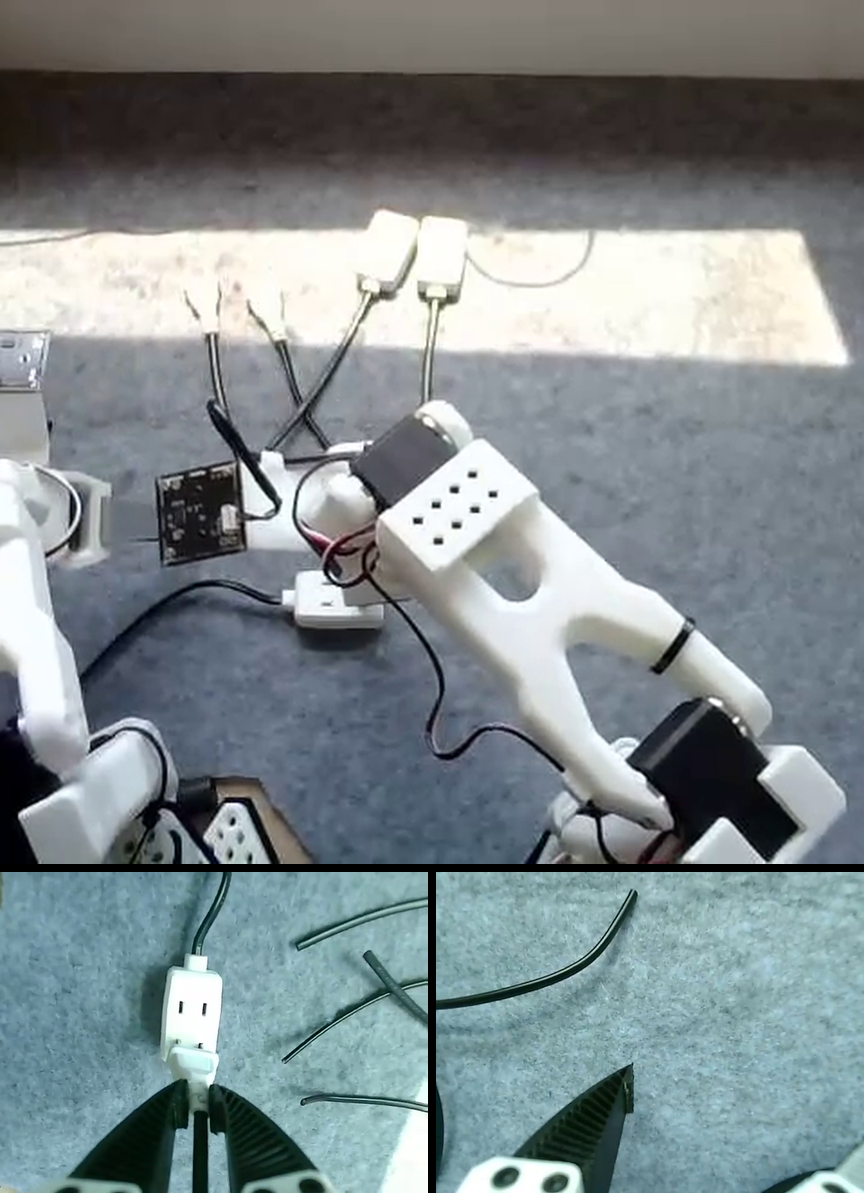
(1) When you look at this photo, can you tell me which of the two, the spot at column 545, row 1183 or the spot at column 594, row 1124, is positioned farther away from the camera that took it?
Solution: spot at column 594, row 1124
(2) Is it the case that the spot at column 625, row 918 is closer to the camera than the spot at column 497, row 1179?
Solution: no
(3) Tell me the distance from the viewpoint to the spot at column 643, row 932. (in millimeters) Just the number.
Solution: 126
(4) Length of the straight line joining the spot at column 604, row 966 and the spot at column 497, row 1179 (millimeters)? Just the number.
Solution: 88
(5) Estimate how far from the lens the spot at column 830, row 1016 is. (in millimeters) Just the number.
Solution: 120
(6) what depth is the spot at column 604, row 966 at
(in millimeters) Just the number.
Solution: 130
